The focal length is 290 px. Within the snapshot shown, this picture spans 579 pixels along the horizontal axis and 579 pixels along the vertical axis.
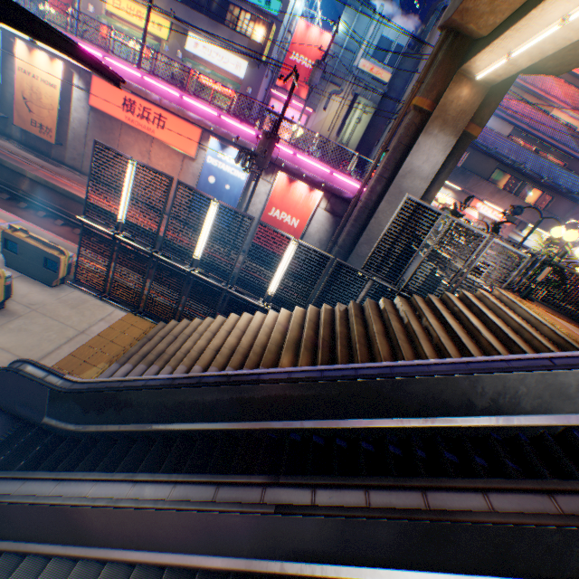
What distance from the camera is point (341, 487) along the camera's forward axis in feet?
10.2

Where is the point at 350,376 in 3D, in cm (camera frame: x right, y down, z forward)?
(96, 138, 456)

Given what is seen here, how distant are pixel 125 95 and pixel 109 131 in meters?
2.36

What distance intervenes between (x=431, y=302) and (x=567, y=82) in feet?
112

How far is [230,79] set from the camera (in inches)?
983

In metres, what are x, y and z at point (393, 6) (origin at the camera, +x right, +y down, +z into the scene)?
(16.24, -44.31, 45.38)

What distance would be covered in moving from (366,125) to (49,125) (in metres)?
23.6

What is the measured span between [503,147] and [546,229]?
7948 mm

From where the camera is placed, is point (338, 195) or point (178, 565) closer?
point (178, 565)

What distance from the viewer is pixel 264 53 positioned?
23.1m

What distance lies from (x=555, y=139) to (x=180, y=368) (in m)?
33.4

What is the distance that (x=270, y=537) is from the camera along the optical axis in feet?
10.2

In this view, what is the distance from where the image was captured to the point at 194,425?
539 cm

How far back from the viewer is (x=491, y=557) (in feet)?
9.00

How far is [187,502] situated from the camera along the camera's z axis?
3.18 meters

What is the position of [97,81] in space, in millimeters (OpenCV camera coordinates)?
(-10729, -11587, 16156)

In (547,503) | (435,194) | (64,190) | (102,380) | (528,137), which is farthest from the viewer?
(528,137)

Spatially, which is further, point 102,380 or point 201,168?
point 201,168

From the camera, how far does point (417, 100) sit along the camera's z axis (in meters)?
12.7

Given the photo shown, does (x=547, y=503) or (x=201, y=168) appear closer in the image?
(x=547, y=503)

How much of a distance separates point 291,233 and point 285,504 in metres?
15.4

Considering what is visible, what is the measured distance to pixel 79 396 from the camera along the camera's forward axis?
5.58m

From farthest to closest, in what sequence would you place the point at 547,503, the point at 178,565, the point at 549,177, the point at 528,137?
the point at 528,137
the point at 549,177
the point at 178,565
the point at 547,503
